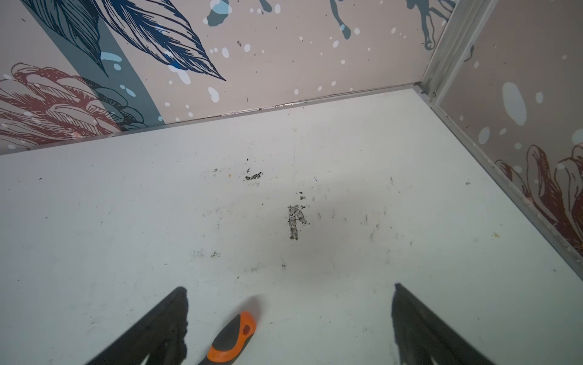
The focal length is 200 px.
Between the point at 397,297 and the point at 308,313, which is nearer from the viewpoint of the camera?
the point at 397,297

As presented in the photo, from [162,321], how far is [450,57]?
0.538 meters

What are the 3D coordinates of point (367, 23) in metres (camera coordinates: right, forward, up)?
(0.132, 0.351, 0.250)

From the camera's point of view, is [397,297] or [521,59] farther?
[521,59]

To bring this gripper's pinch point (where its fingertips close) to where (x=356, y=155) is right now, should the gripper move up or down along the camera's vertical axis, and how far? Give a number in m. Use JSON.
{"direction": "up", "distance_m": 0.086}

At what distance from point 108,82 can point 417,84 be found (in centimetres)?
60.3

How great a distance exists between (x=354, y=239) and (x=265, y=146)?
194 millimetres

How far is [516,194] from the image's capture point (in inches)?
12.76

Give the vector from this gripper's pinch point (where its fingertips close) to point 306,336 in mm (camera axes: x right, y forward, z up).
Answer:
(16, 105, -93)

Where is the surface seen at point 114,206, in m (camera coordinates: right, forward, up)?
(-0.252, 0.292, -0.037)

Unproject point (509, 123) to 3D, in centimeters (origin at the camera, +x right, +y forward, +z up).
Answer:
(34.5, 32.3, 8.3)

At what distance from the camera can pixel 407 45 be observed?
388mm

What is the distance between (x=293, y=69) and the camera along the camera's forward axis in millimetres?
391

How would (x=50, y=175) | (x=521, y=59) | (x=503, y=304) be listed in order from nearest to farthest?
1. (x=503, y=304)
2. (x=521, y=59)
3. (x=50, y=175)

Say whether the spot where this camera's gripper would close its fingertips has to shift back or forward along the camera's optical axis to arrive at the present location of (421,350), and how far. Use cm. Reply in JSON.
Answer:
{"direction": "back", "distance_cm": 1.9}

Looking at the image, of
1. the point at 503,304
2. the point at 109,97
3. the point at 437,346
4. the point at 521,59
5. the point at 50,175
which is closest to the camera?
the point at 437,346

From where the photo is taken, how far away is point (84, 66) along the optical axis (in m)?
0.332

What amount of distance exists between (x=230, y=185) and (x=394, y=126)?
0.949ft

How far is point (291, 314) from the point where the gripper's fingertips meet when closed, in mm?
141

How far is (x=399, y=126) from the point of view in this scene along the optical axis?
0.353 m

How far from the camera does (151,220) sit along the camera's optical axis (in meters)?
0.277

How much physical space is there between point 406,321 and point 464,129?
1.502 feet

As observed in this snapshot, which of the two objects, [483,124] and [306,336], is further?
[483,124]

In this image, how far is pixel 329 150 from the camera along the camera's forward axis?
0.332m

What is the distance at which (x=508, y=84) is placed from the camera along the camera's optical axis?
315 mm

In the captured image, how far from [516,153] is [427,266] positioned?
0.256 metres

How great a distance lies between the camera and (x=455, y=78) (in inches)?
15.80
